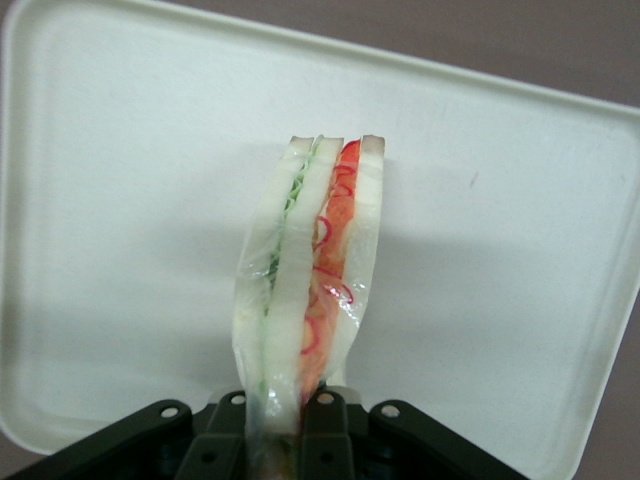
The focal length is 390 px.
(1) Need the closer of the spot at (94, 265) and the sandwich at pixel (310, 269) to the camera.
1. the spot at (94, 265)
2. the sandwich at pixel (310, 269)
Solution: 2
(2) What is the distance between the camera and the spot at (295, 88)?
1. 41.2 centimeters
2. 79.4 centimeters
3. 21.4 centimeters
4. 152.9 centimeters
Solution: 3
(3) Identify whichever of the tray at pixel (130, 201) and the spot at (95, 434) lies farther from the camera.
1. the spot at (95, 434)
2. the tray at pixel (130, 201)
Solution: 2
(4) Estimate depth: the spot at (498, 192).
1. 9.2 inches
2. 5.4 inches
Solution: 1
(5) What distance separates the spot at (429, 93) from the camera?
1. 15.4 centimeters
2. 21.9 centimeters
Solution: 2
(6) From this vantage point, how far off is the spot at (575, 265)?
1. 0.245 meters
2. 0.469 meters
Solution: 1
